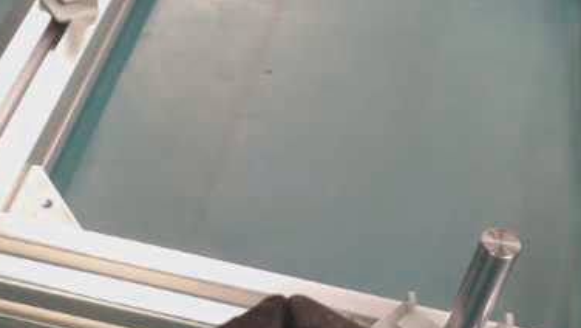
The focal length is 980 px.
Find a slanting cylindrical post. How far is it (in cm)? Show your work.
Location: (479, 291)
Edge pixels: (460, 284), (497, 301)
Apparent size = sqrt((497 - 460)^2 + (301 - 284)^2) = 41 px
True size: about 1.2 cm
Depth = focal length * true size / apparent size = 980 * 1.2 / 41 = 28.7 cm
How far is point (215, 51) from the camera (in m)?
0.46
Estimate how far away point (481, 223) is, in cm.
40.8
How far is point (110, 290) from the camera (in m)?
0.33
